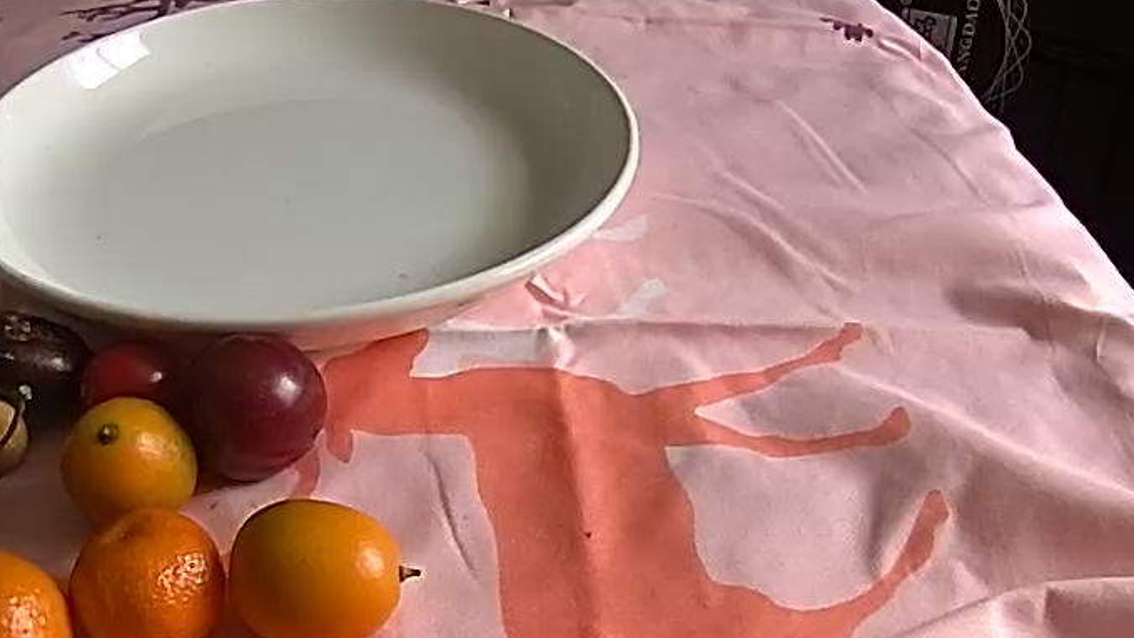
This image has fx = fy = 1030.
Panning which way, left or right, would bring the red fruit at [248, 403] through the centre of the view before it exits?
Left.
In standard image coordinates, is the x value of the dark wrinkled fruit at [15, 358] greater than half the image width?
No.
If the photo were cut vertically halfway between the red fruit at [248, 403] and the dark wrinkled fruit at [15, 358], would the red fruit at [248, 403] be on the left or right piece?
Right.
